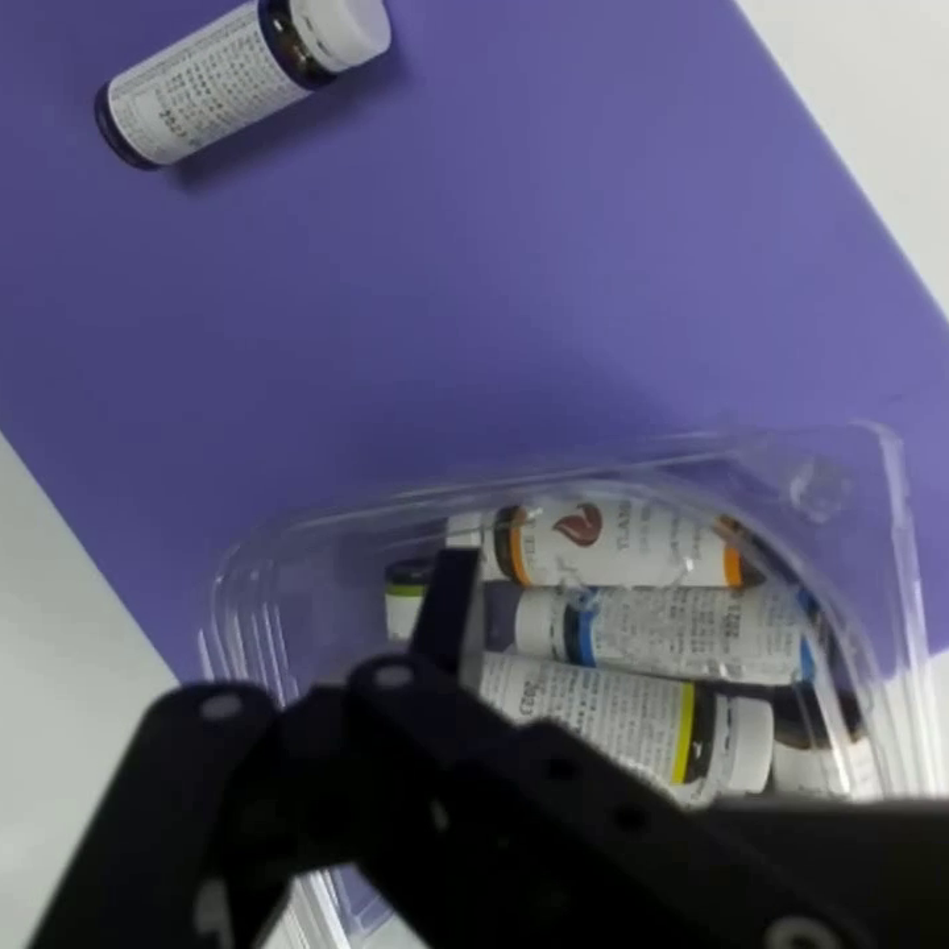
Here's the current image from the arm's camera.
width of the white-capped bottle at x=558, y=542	2 centimetres
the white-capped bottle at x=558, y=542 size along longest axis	7 centimetres
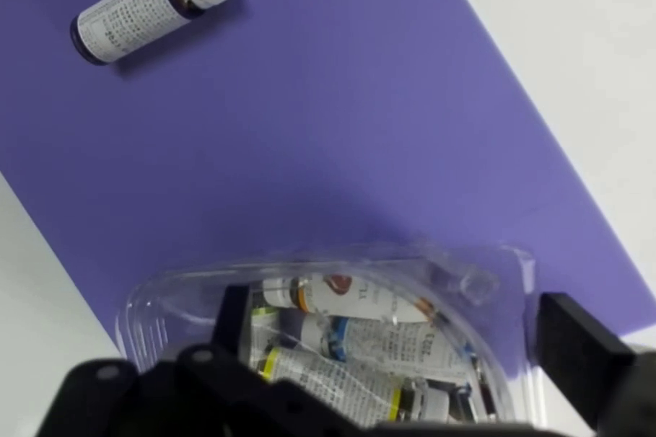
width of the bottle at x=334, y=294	2 centimetres
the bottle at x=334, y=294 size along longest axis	7 centimetres
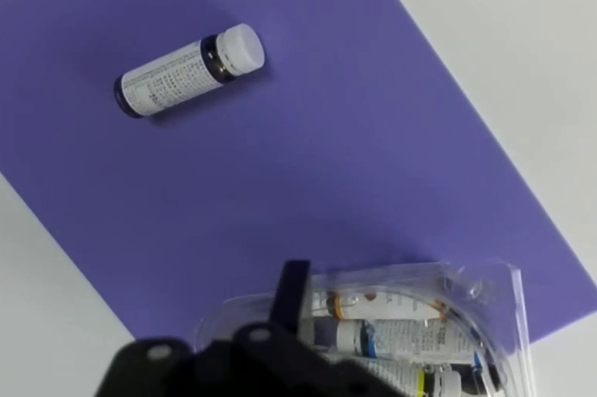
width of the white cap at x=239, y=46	2 centimetres
